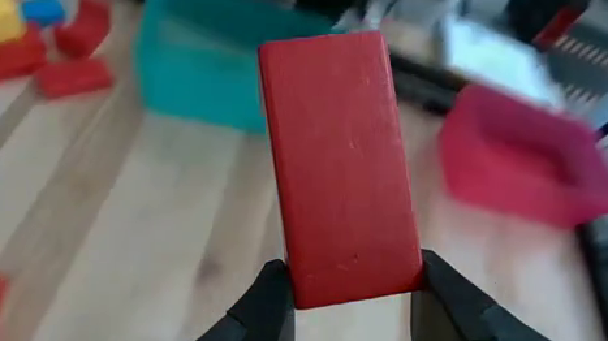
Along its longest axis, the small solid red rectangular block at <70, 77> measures 6 cm.
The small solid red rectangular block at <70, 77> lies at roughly 37 cm from the camera.
